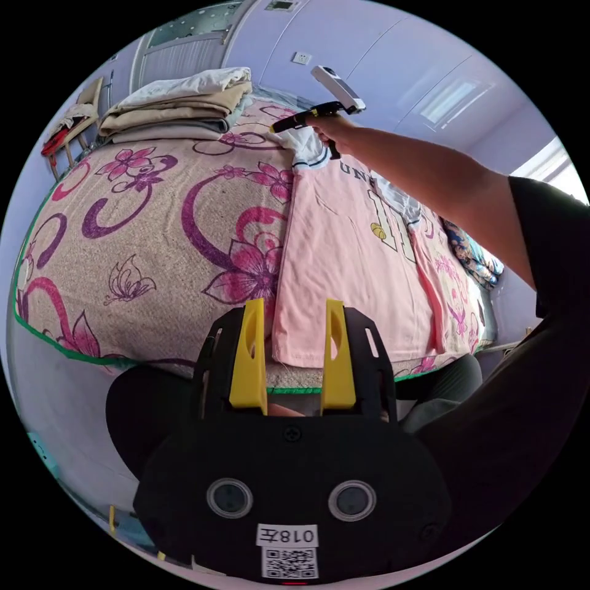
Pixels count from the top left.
### please estimate depth for point column 275, row 153
Report lengths in m.
0.358

### What depth does the camera see point column 248, row 247 at in m?
0.242

### Which is closest to the camera between point column 169, row 201 and point column 379, row 208?
point column 169, row 201

